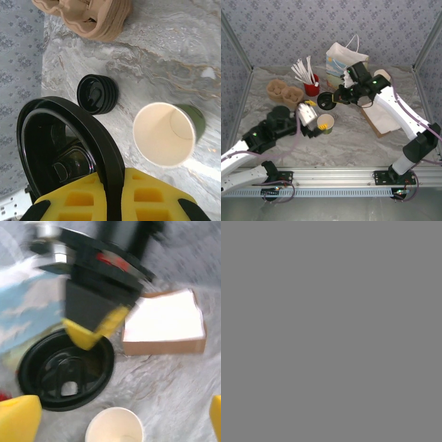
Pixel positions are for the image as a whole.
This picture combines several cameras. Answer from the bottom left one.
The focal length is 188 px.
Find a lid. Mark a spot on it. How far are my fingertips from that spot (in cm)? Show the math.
Where the fingertips would meet: pixel (124, 406), depth ≈ 9.3 cm
Lid: pixel (66, 369), depth ≈ 19.8 cm
Forward = object depth - fingertip depth = 19.8 - 9.3 = 10.5 cm
Right of the fingertips ≈ -6.0 cm
Down from the fingertips ≈ 0.0 cm
Distance = √(forward² + right² + down²) = √(10.5² + (-6.0)² + 0.0²) = 12.1 cm
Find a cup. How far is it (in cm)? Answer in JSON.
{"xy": [114, 431], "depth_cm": 33.1}
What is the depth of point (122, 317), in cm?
20.1
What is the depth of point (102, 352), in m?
0.19
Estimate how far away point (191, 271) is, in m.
0.74
